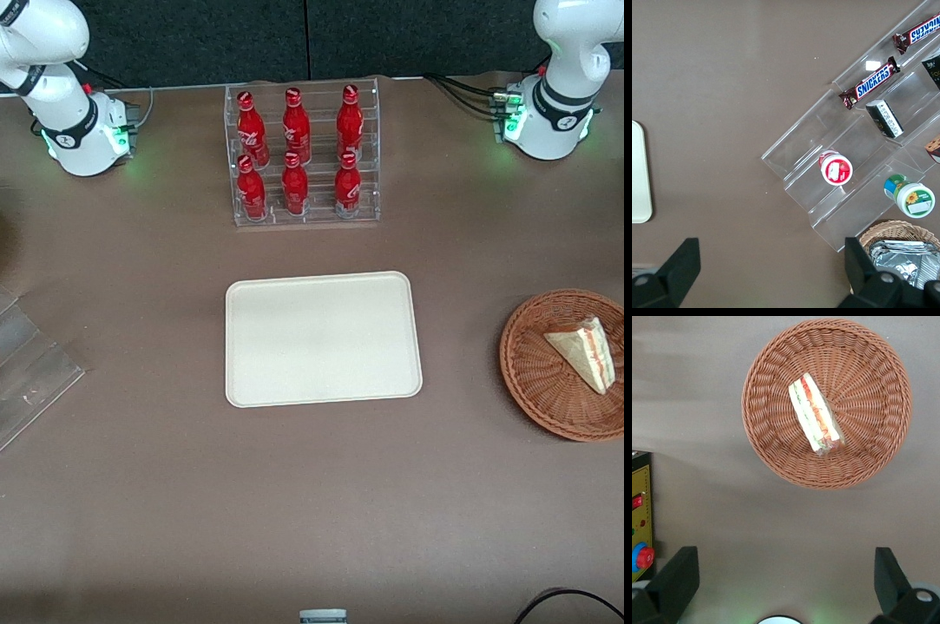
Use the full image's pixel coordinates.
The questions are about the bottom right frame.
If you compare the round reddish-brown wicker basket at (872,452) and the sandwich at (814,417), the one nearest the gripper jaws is the sandwich.
